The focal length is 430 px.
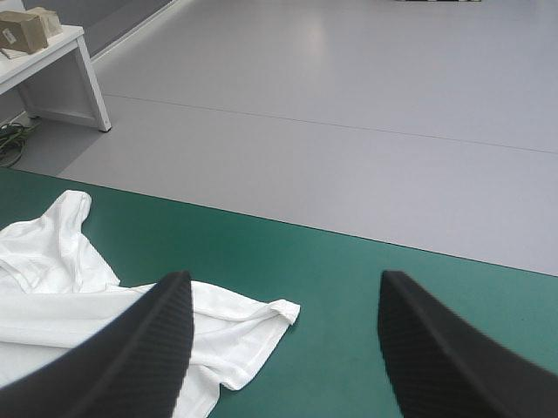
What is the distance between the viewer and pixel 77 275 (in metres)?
0.720

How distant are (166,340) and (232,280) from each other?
0.651m

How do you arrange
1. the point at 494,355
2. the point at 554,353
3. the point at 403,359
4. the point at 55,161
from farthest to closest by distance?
the point at 55,161
the point at 554,353
the point at 403,359
the point at 494,355

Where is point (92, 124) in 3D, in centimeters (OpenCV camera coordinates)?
(-111.0, -38.8, 260.1)

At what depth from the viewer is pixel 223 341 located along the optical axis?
641 millimetres

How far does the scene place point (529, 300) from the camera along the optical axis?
688mm

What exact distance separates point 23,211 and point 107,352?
0.943 metres

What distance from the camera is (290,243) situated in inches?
31.48

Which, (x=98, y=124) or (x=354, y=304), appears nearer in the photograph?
(x=354, y=304)

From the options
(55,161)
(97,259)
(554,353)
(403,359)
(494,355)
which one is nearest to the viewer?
(494,355)

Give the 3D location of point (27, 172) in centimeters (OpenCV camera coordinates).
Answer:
(-56.9, -3.6, 98.8)

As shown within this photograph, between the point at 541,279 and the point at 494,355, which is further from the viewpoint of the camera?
the point at 541,279

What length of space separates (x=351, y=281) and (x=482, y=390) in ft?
2.229

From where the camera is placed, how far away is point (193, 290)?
2.345ft

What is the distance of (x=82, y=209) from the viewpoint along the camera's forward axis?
86.3cm

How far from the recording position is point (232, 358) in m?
0.625

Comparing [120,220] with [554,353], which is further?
[120,220]

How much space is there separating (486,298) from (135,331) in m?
0.721

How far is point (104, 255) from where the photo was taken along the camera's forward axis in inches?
31.02

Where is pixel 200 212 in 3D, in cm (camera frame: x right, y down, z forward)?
(-15.6, 4.9, 87.2)

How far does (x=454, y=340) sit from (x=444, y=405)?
0.012 meters

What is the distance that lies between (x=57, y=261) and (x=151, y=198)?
0.716 ft

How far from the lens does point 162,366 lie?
0.097m
